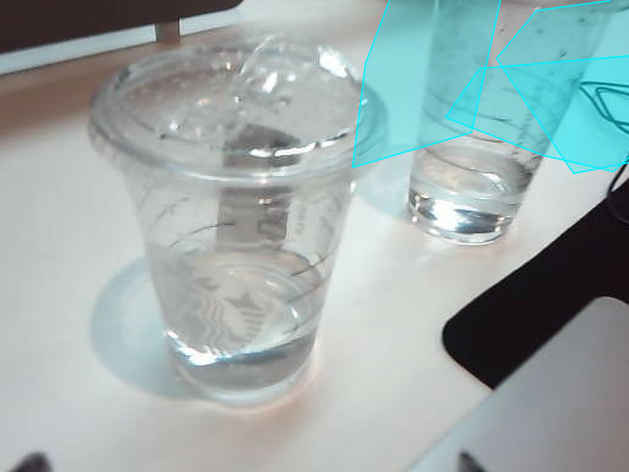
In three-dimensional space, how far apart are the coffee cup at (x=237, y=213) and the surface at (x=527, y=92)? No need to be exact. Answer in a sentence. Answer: The estimated distance from the surface at (x=527, y=92) to the coffee cup at (x=237, y=213) is 18 centimeters.
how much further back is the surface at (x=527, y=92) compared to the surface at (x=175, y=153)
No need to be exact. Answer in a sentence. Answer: Depth-wise, the surface at (x=527, y=92) exceeds the surface at (x=175, y=153) by 12 centimeters.
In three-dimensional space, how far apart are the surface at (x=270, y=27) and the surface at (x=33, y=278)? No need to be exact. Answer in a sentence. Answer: Taking depth into account, the surface at (x=270, y=27) and the surface at (x=33, y=278) are 45 centimeters apart.
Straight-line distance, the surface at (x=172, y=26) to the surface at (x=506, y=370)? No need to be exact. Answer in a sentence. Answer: The estimated distance from the surface at (x=506, y=370) to the surface at (x=172, y=26) is 48 centimeters.
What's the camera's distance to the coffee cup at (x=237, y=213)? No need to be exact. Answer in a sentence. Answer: The camera's distance to the coffee cup at (x=237, y=213) comes out to 17 centimeters.
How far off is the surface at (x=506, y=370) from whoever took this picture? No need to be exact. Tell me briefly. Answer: The depth of the surface at (x=506, y=370) is 26 centimeters.
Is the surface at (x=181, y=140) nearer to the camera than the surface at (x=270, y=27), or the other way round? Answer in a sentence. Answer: In the comparison between the surface at (x=270, y=27) and the surface at (x=181, y=140), the closer to the camera is the surface at (x=181, y=140).
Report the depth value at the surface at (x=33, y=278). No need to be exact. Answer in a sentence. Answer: In camera coordinates, the surface at (x=33, y=278) has a depth of 29 centimeters.
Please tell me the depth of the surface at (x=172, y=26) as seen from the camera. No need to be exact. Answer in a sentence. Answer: In this image, the depth of the surface at (x=172, y=26) is roughly 57 centimeters.
